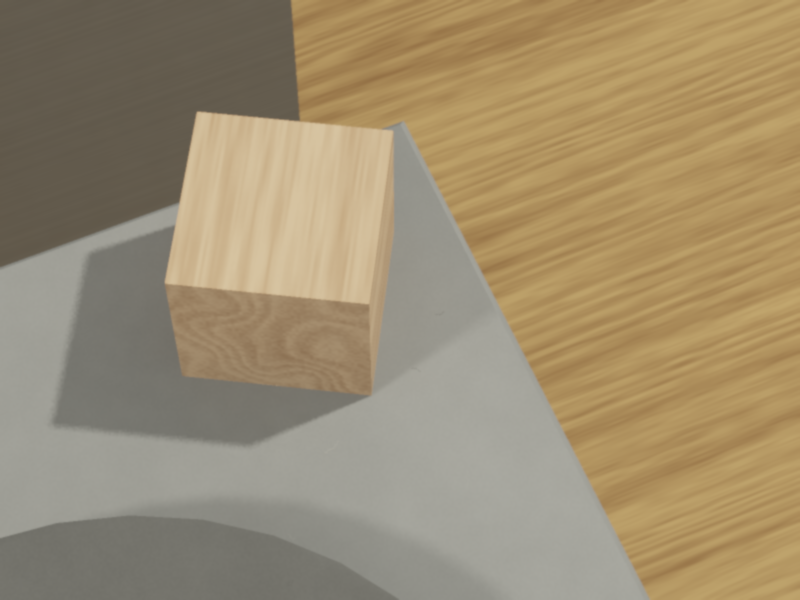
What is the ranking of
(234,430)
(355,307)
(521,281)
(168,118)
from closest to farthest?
(355,307) → (234,430) → (168,118) → (521,281)

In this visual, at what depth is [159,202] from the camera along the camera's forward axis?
938 mm

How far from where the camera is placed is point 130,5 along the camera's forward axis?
0.819m

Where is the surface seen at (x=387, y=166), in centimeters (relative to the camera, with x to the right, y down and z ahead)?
(-0.3, -3.7, 62.9)

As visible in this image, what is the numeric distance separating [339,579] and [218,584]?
0.108 ft

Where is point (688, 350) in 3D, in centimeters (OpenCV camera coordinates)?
(19.9, 3.5, 157.3)

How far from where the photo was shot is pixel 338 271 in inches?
24.15

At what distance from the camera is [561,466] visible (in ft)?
2.121

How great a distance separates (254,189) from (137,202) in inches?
12.30

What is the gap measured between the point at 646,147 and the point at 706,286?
12.1cm

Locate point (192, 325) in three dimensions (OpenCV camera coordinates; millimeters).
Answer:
(-57, 7, 632)

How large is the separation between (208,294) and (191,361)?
42 millimetres

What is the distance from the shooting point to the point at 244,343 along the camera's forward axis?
0.638 metres

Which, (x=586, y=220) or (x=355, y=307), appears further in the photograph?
(x=586, y=220)

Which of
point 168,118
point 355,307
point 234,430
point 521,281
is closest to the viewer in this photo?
point 355,307

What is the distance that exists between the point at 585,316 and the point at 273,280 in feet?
3.240

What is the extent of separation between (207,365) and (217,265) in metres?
0.048

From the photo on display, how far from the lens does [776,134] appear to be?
5.438ft

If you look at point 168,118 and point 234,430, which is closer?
point 234,430

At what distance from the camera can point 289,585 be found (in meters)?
0.607

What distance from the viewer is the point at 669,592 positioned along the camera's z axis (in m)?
1.488

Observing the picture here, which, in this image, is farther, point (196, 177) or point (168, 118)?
point (168, 118)

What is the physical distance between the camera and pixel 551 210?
1.627 metres
